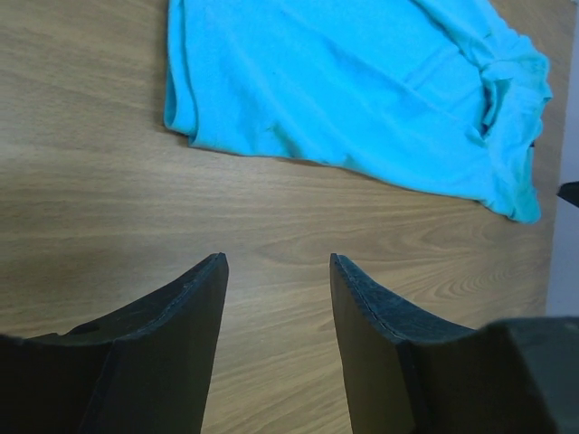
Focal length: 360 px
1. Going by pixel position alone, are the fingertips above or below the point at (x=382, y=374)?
Above
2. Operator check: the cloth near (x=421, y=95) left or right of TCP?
Right
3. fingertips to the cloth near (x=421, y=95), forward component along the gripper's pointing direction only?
Roughly 23.4 cm
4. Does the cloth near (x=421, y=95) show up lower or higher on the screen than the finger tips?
Higher
